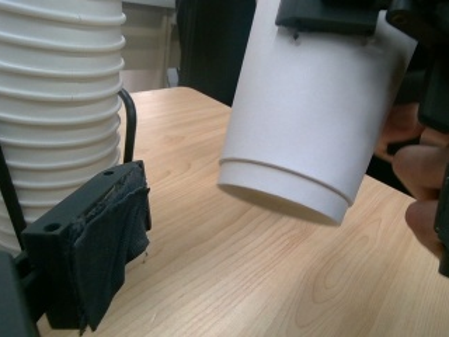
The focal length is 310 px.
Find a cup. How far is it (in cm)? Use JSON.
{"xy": [319, 80], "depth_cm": 11.4}
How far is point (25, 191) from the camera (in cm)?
18.1
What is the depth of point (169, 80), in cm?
197.6
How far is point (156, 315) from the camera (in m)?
0.217
